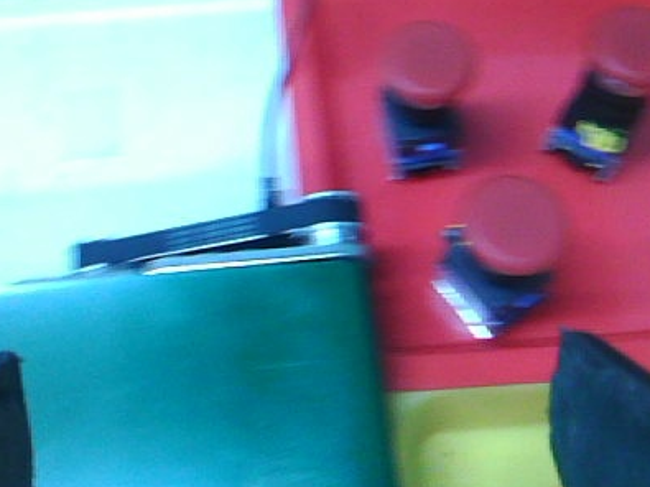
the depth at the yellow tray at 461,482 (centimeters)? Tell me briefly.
Estimated at 33cm.
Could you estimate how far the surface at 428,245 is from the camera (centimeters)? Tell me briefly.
Approximately 36cm.
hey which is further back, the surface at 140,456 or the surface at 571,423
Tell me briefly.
Looks like the surface at 140,456.
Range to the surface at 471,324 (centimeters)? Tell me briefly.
Close to 34cm.
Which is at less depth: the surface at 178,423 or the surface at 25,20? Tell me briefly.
Closer: the surface at 178,423
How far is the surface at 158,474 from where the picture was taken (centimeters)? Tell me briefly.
The camera is 26cm from the surface at 158,474.
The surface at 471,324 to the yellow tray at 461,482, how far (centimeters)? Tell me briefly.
The distance is about 6cm.
